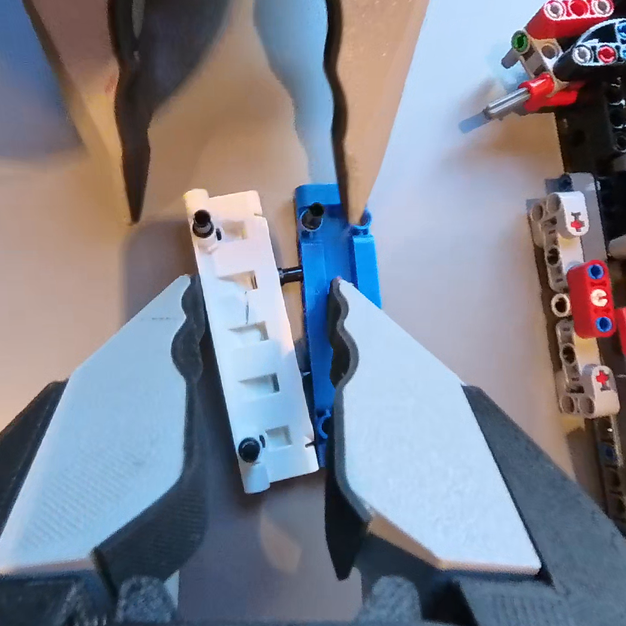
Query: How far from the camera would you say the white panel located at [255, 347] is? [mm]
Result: 145
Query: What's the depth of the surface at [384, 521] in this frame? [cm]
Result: 6.9
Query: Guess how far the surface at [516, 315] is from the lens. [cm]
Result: 17.2
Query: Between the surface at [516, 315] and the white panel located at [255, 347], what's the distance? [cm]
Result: 9.1
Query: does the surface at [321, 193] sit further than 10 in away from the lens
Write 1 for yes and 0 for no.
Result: 0
